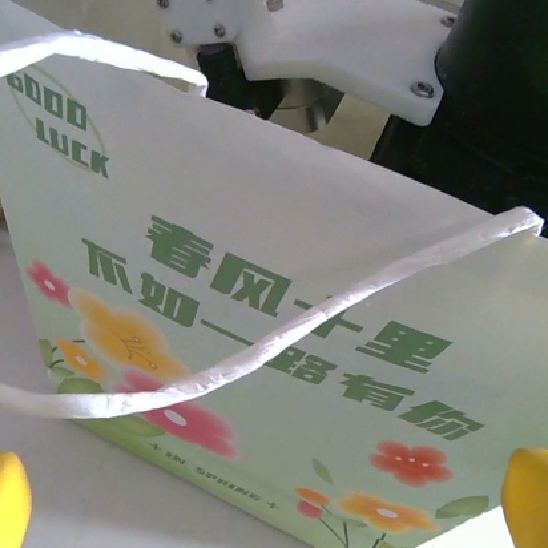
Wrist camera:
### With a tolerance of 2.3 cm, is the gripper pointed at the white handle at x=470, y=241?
no

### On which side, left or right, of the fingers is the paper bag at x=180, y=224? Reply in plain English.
left

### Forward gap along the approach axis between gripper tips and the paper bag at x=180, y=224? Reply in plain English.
5.5 cm from the fingertips.

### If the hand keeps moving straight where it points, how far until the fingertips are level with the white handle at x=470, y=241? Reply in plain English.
The white handle at x=470, y=241 is 2.5 cm ahead.

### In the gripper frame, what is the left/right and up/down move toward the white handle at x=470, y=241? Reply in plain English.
It's 4.0 cm right and 3.6 cm up.

